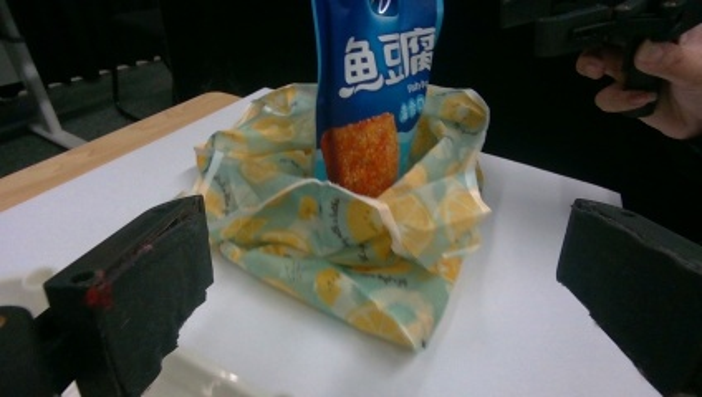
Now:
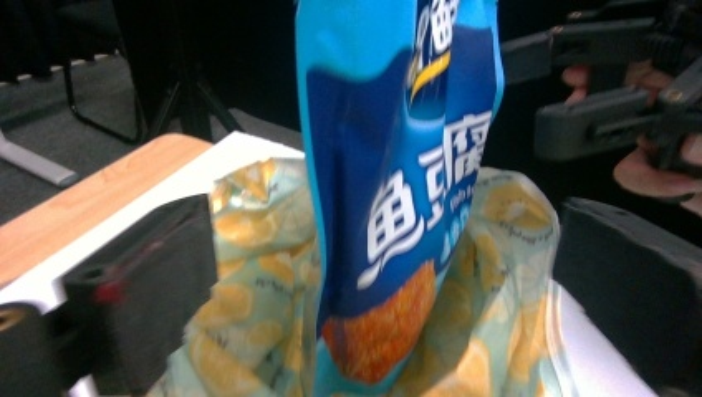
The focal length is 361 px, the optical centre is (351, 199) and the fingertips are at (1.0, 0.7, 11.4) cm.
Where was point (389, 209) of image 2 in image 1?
[359, 59]
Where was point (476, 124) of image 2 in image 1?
[423, 35]
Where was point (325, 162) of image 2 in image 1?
[321, 6]
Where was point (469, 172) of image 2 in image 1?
[421, 69]
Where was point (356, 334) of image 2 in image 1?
[342, 143]
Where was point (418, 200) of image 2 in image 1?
[378, 63]
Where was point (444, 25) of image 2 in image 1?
out of view
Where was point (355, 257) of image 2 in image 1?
[336, 73]
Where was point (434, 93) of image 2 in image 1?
[388, 1]
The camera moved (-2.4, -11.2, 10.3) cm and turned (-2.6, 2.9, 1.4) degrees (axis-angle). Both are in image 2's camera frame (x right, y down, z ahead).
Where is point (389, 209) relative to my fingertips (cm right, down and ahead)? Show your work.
Match in image 1: (359, 59)
Lens distortion: small
Corrected for the turn = (359, 59) rotated by (2.6, -2.9, -1.4) degrees = (337, 40)
Parallax in y = 40 − 209 = -169 px
Pixels from centre = 40 − 199 = -159 px
Depth = (focal length × move down − pixels from centre × move ahead) ÷ parallax = (361 × (-11.2) − (-159) × 10.3) ÷ (-169) = (-4043.2 − (-1637.7)) ÷ (-169) = -2405.5 ÷ (-169) = 14.2 cm
Right of the camera = (x − centre x) × depth ÷ focal length = (389 − 351) × 14.2 ÷ 361 = 1.5 cm
Down from the camera = (y − centre y) × depth ÷ focal length = (209 − 199) × 14.2 ÷ 361 = 0.4 cm
From the fingertips = (right, down, depth) − fingertips = (1.5, 0.4, 14.2) − (1.0, 0.7, 11.4) = (0.5, -0.3, 2.8) cm
Between the fingers? no
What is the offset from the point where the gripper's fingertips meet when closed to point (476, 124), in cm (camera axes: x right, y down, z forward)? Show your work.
Match in image 1: (423, 35)
Lens distortion: small
Corrected for the turn = (423, 35) rotated by (2.6, -2.9, -1.4) degrees = (401, 15)
Parallax in y = 15 − 124 = -109 px
Pixels from centre = 15 − 199 = -184 px
Depth = (focal length × move down − pixels from centre × move ahead) ÷ parallax = (361 × (-11.2) − (-184) × 10.3) ÷ (-109) = (-4043.2 − (-1895.2)) ÷ (-109) = -2148 ÷ (-109) = 19.7 cm
Right of the camera = (x − centre x) × depth ÷ focal length = (476 − 351) × 19.7 ÷ 361 = 6.8 cm
Down from the camera = (y − centre y) × depth ÷ focal length = (124 − 199) × 19.7 ÷ 361 = -4.1 cm
From the fingertips = (right, down, depth) − fingertips = (6.8, -4.1, 19.7) − (1.0, 0.7, 11.4) = (5.8, -4.8, 8.3) cm
Between the fingers? no
